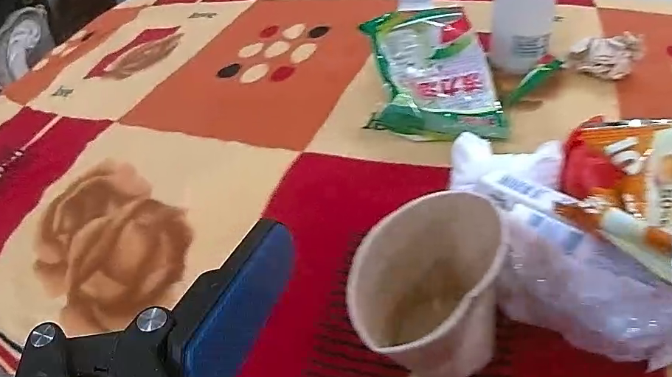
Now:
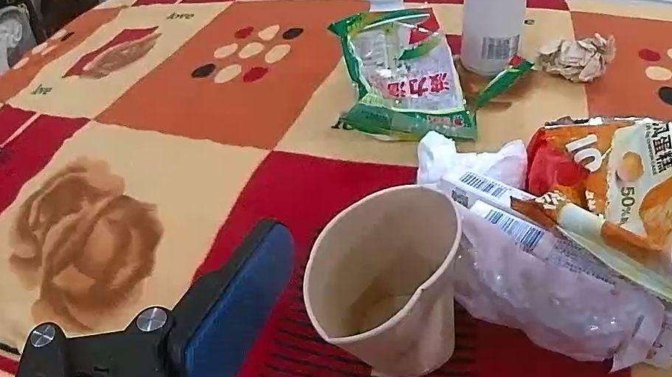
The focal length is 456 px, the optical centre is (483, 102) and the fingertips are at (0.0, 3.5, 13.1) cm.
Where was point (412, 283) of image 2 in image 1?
[455, 289]
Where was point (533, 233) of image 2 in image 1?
[574, 236]
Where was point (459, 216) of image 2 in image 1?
[502, 222]
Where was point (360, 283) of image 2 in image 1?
[402, 289]
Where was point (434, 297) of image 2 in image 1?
[476, 302]
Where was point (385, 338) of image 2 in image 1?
[430, 344]
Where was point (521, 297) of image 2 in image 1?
[560, 299]
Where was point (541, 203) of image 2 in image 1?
[584, 207]
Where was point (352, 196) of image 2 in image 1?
[388, 199]
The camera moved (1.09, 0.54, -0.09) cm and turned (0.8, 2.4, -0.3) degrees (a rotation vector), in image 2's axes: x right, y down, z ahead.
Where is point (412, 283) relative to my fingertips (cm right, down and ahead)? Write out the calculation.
Same point in image 1: (455, 289)
Lens distortion: too large to triangulate
Estimated depth: about 23.3 cm
Right of the camera: about -3.9 cm
Down from the camera: about 9.9 cm
Offset = (right, down, depth) - fingertips = (-3.9, 9.9, 23.3) - (0.0, 3.5, 13.1) = (-3.9, 6.4, 10.2) cm
Between the fingers? no
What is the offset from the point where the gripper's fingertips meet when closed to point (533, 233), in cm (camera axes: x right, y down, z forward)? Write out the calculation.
Same point in image 1: (574, 236)
Lens distortion: too large to triangulate
Estimated depth: about 22.0 cm
Right of the camera: about 2.5 cm
Down from the camera: about 6.5 cm
Offset = (right, down, depth) - fingertips = (2.5, 6.5, 22.0) - (0.0, 3.5, 13.1) = (2.5, 3.0, 8.9) cm
Between the fingers? no
